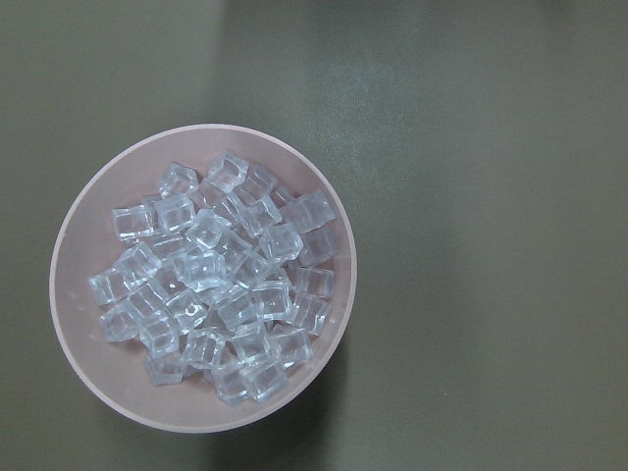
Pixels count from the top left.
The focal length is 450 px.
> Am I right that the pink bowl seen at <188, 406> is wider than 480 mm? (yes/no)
no
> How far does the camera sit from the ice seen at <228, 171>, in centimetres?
34.3 cm
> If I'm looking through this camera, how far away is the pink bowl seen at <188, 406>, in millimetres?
305 mm
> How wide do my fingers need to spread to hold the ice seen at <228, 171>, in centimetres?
2.7 cm
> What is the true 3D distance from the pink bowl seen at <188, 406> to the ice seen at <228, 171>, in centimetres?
16.9 cm
